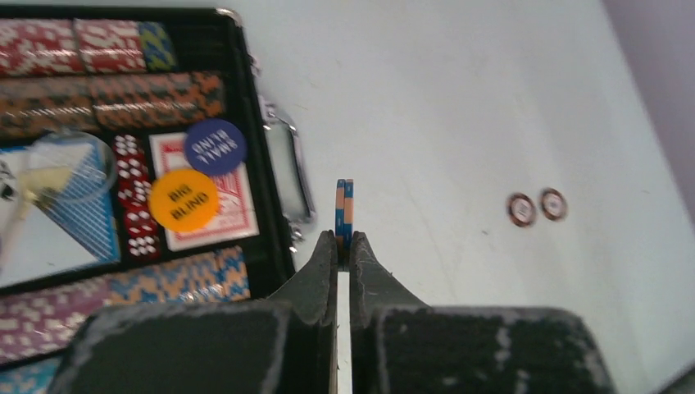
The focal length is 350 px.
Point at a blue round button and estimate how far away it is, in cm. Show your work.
Location: (215, 143)
Edge pixels: (186, 157), (242, 138)
Size in pixels = √((242 − 186)² + (157 − 138)²) = 59 px
Actual size ≈ 4.6 cm
Distance from the camera = focal length × actual size ÷ size in pixels = 350 × 4.6 ÷ 59 = 27.3 cm
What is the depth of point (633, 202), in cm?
48.1
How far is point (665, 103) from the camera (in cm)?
54.0
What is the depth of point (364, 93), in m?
0.373
